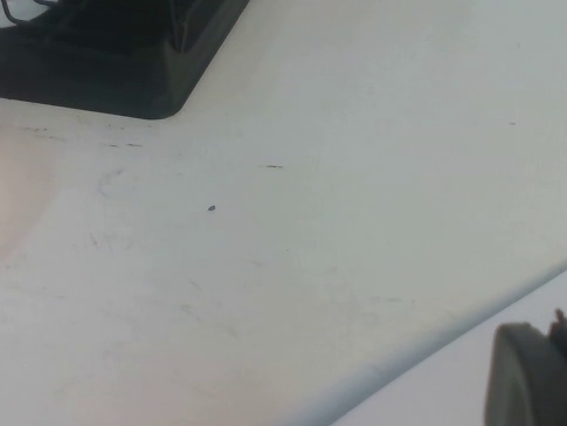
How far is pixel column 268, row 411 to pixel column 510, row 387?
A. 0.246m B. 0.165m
B
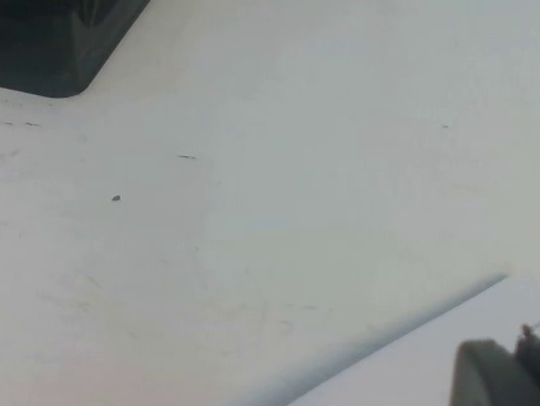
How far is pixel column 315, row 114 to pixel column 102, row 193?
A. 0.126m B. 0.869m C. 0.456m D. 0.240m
A
